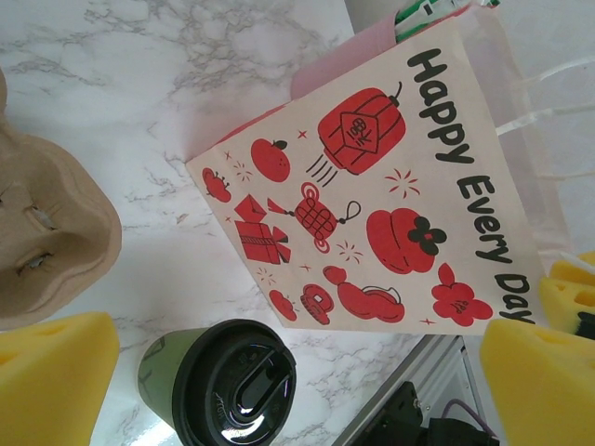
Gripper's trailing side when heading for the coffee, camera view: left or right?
Right.
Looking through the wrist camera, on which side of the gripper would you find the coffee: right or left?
Left.
